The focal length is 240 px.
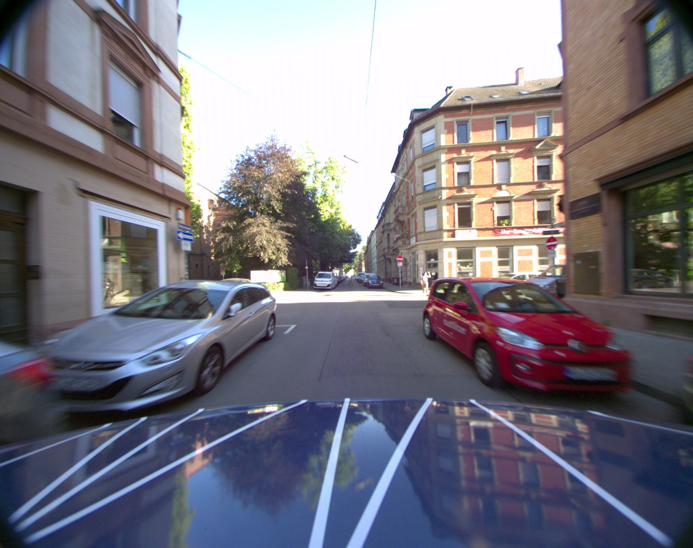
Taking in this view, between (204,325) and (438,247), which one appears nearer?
(204,325)

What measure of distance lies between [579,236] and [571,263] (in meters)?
0.76

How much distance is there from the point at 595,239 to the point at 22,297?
485 inches

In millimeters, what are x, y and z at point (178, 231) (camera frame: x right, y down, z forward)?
(-5306, -1433, 7641)

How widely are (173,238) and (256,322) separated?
506 cm

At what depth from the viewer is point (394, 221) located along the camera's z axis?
33.5 metres

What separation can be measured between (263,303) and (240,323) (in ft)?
4.94

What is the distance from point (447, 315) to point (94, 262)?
7.64 m

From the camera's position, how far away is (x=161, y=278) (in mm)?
7352

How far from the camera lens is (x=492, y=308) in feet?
15.5

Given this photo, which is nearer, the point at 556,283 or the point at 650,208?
the point at 650,208

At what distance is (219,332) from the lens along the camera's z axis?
12.4 ft

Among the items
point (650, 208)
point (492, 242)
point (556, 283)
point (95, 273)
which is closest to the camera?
point (95, 273)

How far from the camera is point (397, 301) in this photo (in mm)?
14608

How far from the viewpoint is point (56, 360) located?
2.68m

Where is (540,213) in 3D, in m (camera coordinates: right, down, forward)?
(17.09, -5.57, 21.59)

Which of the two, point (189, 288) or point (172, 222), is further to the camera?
point (172, 222)

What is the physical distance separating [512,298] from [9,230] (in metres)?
8.87

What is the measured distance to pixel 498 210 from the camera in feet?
65.5

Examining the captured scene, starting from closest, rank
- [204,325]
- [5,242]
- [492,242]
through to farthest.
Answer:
1. [204,325]
2. [5,242]
3. [492,242]

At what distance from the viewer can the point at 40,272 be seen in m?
4.52

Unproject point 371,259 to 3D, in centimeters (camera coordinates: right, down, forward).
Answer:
(709, -511, 7326)

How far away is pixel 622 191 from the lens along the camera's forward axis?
5393 mm
